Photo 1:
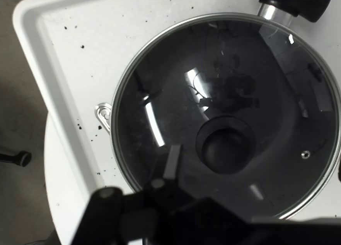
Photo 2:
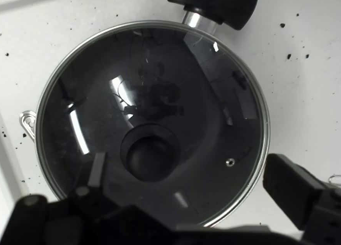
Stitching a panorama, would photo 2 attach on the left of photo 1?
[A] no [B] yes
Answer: A
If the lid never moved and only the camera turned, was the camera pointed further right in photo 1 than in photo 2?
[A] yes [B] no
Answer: B
